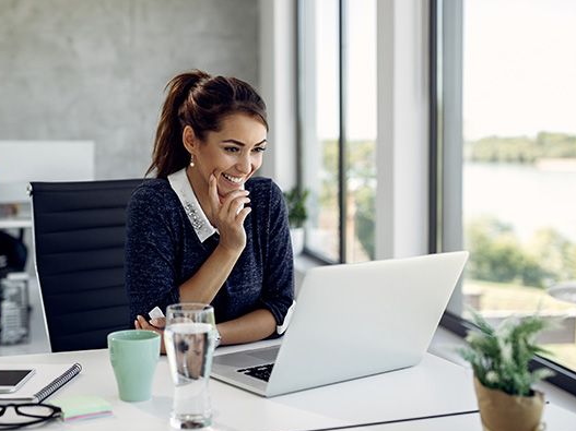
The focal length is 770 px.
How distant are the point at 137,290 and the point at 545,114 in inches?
57.4

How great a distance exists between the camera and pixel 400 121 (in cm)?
309

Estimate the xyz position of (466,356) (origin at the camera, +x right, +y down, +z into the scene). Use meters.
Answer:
(0.24, 0.19, 1.06)

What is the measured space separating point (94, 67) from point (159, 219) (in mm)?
4331

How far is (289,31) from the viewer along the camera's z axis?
526 centimetres

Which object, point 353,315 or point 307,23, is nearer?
point 353,315

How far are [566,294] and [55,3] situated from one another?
5.29m

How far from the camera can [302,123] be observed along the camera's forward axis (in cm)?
511

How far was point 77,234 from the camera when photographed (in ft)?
6.62

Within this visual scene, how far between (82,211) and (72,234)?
8cm

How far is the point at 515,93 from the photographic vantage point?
2.60 meters

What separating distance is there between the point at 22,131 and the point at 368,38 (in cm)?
304

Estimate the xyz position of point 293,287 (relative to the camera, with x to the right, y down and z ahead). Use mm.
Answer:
(13, 173, 1869)

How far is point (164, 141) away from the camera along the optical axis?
1855mm

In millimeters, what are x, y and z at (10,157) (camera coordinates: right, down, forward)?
(-1580, -329, 4319)

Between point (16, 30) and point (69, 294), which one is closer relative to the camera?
point (69, 294)

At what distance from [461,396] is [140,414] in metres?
0.53

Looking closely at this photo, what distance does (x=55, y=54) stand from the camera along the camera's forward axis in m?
5.64

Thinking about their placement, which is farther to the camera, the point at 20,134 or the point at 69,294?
the point at 20,134

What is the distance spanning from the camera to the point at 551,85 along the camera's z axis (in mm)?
2410

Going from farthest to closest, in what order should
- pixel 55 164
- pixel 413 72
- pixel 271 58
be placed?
1. pixel 271 58
2. pixel 55 164
3. pixel 413 72

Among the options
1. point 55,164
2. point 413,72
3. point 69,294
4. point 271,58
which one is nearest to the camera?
point 69,294

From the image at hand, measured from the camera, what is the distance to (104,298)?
6.72 feet
